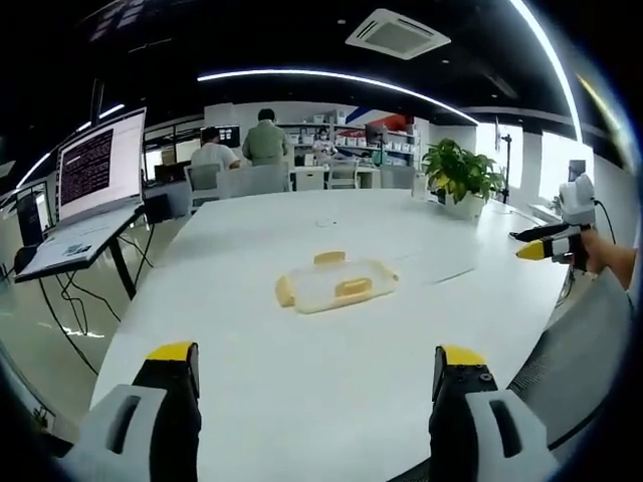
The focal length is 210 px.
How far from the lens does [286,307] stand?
0.301m

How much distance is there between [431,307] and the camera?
289mm

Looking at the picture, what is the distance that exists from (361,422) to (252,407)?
104mm

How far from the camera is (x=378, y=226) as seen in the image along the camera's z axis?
0.625 metres

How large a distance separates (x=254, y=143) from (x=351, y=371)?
2548mm

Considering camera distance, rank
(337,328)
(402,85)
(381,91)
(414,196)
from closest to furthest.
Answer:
(337,328) < (414,196) < (402,85) < (381,91)

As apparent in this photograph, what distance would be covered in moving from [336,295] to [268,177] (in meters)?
1.281

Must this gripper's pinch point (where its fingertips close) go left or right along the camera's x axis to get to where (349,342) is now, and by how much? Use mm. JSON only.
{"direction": "right", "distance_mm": 41}

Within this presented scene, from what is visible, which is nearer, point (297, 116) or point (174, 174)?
point (174, 174)

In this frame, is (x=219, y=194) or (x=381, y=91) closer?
(x=219, y=194)

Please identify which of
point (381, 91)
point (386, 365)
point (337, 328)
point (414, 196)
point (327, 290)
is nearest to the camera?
point (386, 365)

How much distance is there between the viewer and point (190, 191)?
76.35 inches

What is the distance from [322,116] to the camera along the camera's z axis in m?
5.153

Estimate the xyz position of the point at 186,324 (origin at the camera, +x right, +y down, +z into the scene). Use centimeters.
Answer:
(-19.0, 11.0, 25.2)

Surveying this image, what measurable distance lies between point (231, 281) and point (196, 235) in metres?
0.322

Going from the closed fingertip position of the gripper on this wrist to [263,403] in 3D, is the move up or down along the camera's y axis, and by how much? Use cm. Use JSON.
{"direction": "down", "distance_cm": 10.1}

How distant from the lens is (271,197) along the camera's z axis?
105.2cm

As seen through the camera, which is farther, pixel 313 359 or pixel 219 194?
pixel 219 194

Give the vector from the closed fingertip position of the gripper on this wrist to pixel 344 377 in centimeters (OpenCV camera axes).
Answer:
(3.0, 8.6, 7.1)

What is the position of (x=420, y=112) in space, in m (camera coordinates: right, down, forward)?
(3.411, -4.509, 5.412)

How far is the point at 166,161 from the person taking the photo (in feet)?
14.035

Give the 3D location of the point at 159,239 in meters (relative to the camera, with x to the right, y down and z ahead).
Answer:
(-2.577, -0.148, 2.761)

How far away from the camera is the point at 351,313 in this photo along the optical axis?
290mm

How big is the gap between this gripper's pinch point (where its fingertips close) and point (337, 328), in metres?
0.151

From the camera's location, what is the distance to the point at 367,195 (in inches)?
43.02

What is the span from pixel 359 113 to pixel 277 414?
6.870 m

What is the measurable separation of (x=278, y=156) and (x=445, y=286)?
7.782 feet
